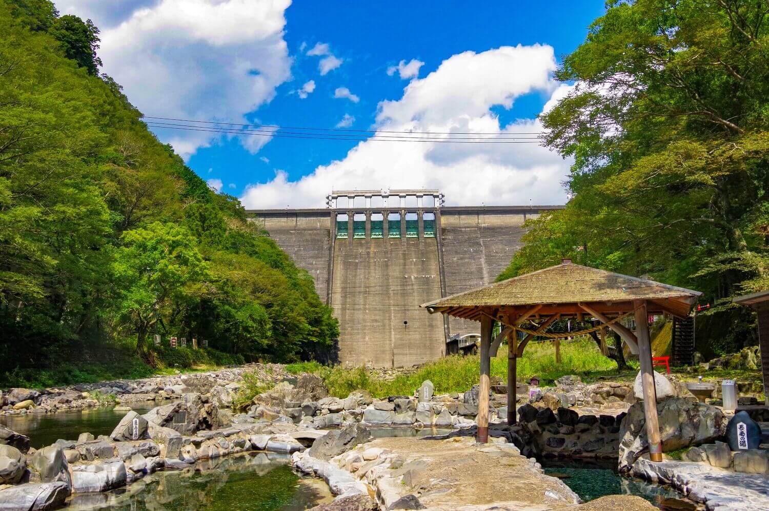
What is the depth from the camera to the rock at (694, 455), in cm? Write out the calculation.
Edges: (681, 456), (706, 456)
Physical size parallel to the image plane ~ 37.8 cm
Size in the image = 706 - 681 = 25 px
Focal length ~ 620 px
Distance from the camera = focal length * physical size / size in the image = 620 * 37.8 / 25 = 937.4 cm
